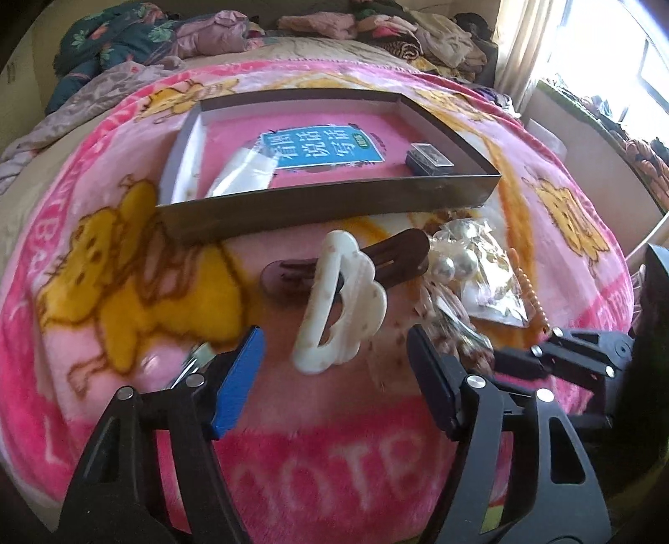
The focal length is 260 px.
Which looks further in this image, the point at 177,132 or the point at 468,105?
the point at 468,105

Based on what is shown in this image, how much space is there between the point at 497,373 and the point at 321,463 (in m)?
0.120

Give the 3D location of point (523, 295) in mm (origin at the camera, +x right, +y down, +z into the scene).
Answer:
(163, 24, 177)

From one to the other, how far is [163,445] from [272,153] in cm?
25.5

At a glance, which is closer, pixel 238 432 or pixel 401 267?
pixel 238 432

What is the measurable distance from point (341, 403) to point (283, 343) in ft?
0.158

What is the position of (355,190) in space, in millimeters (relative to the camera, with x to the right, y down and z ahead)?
(15, -53, 174)

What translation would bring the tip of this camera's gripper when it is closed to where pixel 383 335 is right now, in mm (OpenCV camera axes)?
(27, 3, 6)

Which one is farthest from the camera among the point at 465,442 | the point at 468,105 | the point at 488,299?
the point at 468,105

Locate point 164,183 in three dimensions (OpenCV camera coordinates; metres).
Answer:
(-0.121, -0.060, 0.149)

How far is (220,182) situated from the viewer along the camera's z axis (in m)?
0.176

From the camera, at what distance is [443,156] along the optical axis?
23.6cm

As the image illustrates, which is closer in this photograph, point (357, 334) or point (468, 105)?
point (357, 334)

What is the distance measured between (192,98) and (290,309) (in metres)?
0.449

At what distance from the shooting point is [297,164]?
23.3cm

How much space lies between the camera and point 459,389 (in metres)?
0.073

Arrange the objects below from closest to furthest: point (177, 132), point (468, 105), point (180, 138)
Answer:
point (180, 138) → point (177, 132) → point (468, 105)

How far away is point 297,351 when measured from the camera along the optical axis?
0.121m

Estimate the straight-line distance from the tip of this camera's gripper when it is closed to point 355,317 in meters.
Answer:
0.014

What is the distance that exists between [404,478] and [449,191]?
0.737 feet

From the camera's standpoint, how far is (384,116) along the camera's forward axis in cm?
33.8

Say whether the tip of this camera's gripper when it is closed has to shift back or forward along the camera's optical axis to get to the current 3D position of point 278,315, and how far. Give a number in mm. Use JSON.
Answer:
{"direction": "forward", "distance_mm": 21}

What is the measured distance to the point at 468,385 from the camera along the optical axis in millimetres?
71

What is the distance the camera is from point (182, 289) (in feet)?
0.487

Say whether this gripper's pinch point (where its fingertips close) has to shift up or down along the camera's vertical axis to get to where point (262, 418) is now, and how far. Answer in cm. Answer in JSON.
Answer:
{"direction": "down", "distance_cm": 4.8}

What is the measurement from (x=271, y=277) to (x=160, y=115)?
389 mm

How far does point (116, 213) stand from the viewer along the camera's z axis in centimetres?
17.4
